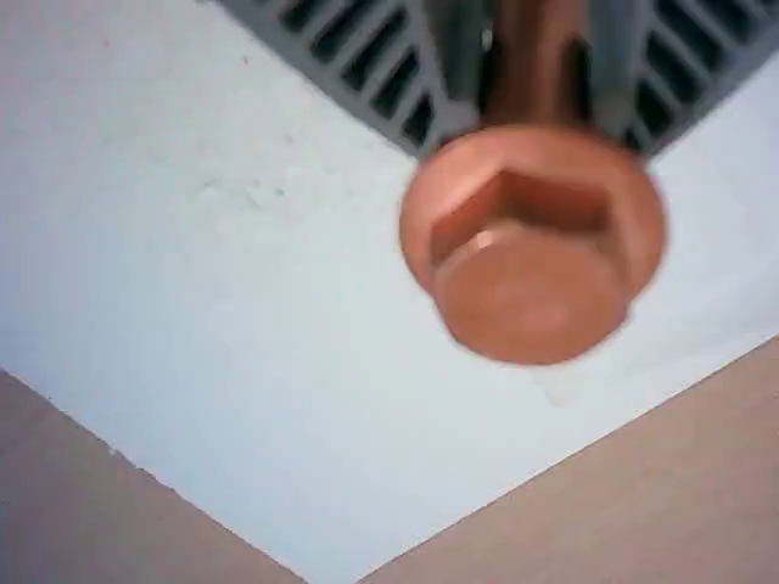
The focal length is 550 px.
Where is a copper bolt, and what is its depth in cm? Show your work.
Location: (533, 225)
Opposite edges: (400, 233), (619, 146)
Apparent size = √((619 - 400)² + (233 - 146)²) = 236 px
Actual size ≈ 3.1 cm
Depth = focal length × actual size / apparent size = 550 × 3.1 / 236 = 7.2 cm
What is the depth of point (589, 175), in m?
0.071
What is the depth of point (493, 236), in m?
0.068
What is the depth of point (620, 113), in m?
0.076
